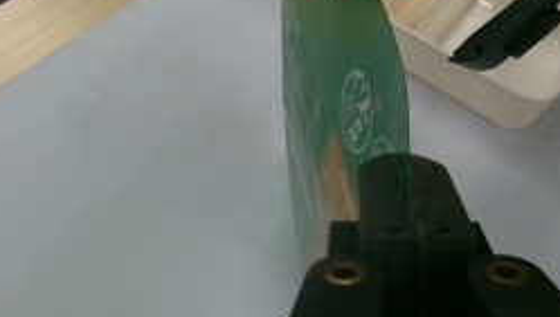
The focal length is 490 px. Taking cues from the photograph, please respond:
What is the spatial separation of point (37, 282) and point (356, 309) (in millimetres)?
282

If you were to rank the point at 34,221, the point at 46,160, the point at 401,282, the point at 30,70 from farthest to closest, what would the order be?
the point at 30,70
the point at 46,160
the point at 34,221
the point at 401,282

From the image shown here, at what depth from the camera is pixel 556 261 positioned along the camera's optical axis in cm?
30.5

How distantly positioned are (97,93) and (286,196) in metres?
0.159

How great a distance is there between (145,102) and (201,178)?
0.078 metres

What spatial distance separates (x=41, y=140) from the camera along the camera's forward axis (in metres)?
0.350

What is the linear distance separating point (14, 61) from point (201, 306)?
0.256 meters

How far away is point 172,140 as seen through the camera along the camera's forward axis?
1.153 ft

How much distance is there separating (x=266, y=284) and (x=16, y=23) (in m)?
0.309

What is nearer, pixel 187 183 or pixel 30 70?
pixel 187 183

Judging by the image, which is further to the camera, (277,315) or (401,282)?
(277,315)

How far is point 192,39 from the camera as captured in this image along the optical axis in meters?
0.403

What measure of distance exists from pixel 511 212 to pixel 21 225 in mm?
317

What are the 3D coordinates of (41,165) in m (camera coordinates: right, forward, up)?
(-0.153, 0.339, -0.005)

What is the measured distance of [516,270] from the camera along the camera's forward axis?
2.70 inches

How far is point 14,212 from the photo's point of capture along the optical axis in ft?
1.056

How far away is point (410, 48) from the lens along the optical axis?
35.8cm

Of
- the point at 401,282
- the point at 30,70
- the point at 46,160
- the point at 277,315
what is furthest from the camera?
the point at 30,70

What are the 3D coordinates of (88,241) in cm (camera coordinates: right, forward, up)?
(-11.4, 31.1, -5.0)

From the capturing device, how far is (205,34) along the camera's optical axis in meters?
0.405

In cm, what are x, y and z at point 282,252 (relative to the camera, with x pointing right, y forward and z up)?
(0.2, 30.8, -5.9)

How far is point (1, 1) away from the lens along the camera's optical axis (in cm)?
130.6

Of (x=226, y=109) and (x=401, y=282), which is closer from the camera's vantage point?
(x=401, y=282)
